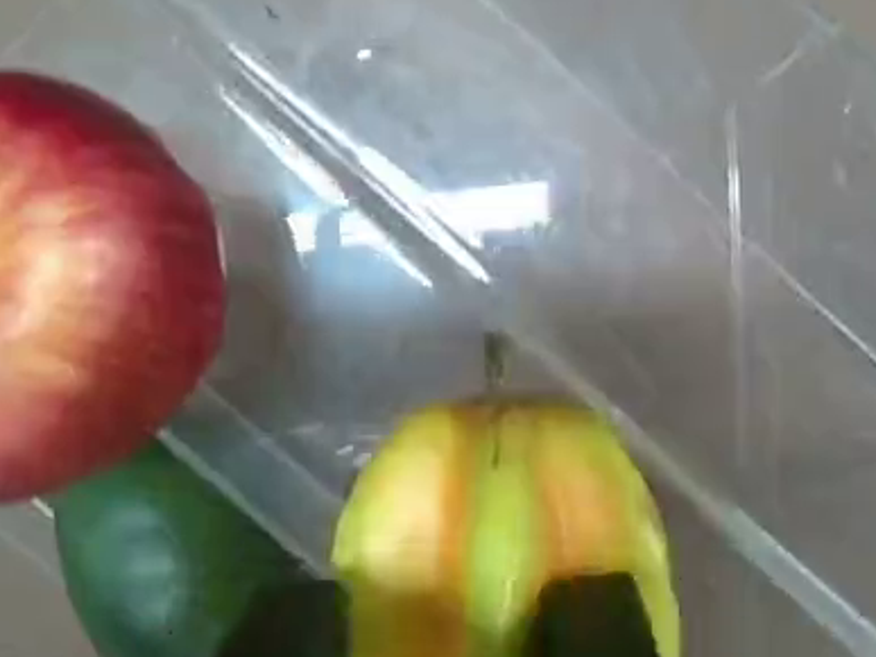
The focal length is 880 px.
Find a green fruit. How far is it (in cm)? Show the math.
Position in the image: (164, 558)
Opposite edges: (84, 625), (217, 492)
Apparent size = sqrt((217 - 84)**2 + (625 - 492)**2) = 188 px
Physical size ~ 4.8 cm
Depth = focal length * physical size / apparent size = 880 * 4.8 / 188 = 22.5 cm
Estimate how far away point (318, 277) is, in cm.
29.9
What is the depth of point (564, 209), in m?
0.297
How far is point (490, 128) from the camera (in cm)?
29.5
